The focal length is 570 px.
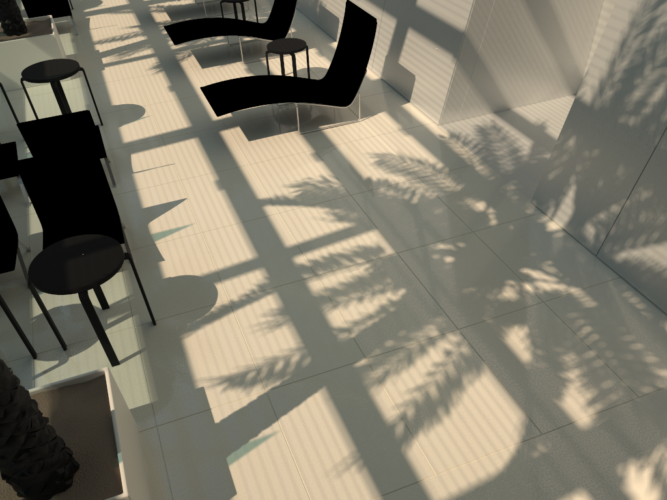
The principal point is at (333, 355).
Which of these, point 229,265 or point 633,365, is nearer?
point 633,365

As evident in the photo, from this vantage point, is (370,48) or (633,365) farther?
(370,48)

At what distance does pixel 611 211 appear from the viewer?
499 centimetres

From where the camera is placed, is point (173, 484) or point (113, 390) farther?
point (173, 484)

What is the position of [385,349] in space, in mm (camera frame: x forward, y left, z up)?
(4508, -416, 45)

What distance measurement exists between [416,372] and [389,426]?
559 mm

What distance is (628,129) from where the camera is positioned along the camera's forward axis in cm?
473

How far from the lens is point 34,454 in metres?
2.79

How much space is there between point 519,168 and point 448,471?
4.08m

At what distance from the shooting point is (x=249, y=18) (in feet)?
34.1

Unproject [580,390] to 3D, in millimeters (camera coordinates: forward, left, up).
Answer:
(4146, -1800, -253)

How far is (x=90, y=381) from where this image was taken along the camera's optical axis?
3.61 meters

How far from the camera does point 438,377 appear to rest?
169 inches

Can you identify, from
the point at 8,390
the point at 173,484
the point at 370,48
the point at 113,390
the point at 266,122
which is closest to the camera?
the point at 8,390

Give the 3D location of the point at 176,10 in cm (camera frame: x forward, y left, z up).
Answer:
(1092, 303, 664)

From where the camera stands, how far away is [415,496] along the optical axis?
3614 mm

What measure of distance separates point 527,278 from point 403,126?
3.18 meters

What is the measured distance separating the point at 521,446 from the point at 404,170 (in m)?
3.76

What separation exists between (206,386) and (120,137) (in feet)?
15.1

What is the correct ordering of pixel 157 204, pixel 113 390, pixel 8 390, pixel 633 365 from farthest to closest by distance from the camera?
pixel 157 204 > pixel 633 365 > pixel 113 390 > pixel 8 390

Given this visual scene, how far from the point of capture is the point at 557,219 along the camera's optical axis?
5.56 m

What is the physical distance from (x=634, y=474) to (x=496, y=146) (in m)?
4.46

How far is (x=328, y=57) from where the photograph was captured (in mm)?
8902
